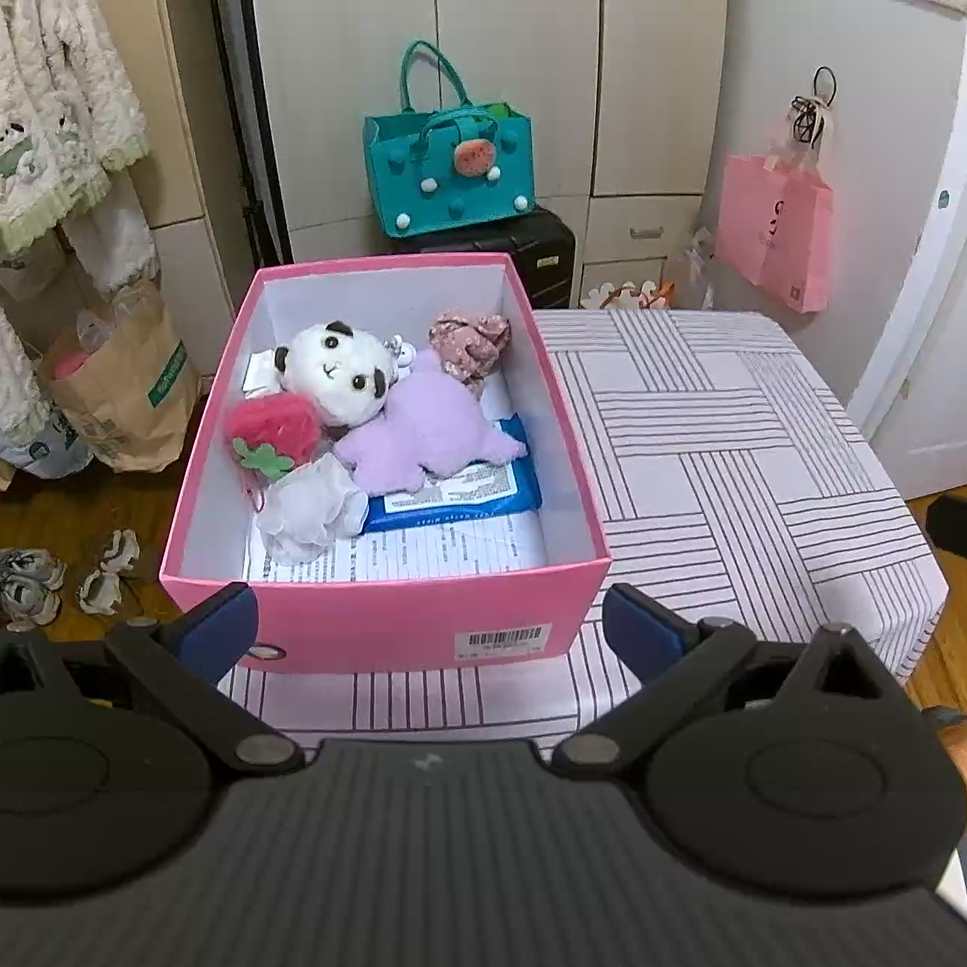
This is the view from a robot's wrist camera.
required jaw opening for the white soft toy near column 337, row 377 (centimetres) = 7
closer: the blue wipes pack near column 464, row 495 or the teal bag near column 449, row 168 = blue wipes pack
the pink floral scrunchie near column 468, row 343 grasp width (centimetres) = 6
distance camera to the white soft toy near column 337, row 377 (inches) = 14
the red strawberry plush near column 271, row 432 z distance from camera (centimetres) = 33
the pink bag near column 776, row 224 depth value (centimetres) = 88
